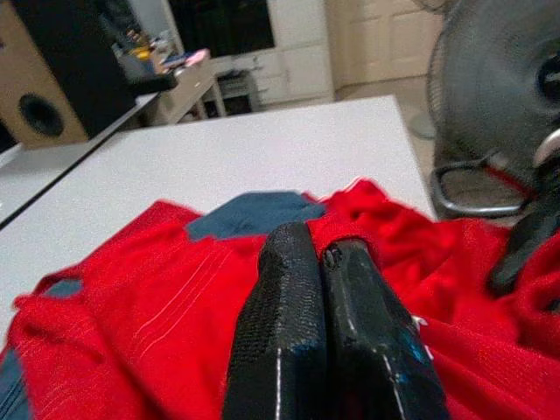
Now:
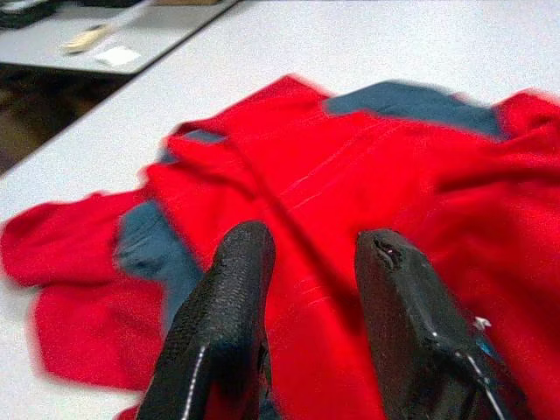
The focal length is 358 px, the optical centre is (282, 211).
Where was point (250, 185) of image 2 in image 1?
[99, 344]
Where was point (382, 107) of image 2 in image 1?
[242, 219]
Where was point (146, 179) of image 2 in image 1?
out of view
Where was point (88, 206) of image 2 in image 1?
out of view
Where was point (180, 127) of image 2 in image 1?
[41, 283]
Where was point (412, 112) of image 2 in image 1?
[265, 221]
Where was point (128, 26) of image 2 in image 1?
out of view
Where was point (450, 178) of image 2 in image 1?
hidden
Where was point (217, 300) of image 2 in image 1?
on the gripper
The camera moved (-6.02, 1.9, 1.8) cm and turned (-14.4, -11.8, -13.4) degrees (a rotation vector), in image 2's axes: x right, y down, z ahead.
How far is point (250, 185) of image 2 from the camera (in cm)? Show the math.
Match in image 1: (99, 344)
Lens distortion: small
Corrected for the turn = (99, 344) rotated by (14.4, 11.8, 13.4) degrees = (177, 211)
Shift in x = 177 - 250 = -73 px
Pixels from centre = 177 - 282 = -105 px
Depth = (focal length × move right - pixels from centre × move ahead) / shift = (358 × (-6.02) - (-105) × 1.8) / (-73) = (-2155.16 - (-189)) / (-73) = -1966.16 / (-73) = 26.9 cm
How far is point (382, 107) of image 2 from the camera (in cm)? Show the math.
Match in image 1: (242, 219)
Lens distortion: small
Corrected for the turn = (242, 219) rotated by (14.4, 11.8, 13.4) degrees = (326, 127)
Shift in x = 326 - 382 = -56 px
Pixels from centre = 326 - 282 = 44 px
Depth = (focal length × move right - pixels from centre × move ahead) / shift = (358 × (-6.02) - 44 × 1.8) / (-56) = (-2155.16 - 79.2) / (-56) = -2234.36 / (-56) = 39.9 cm
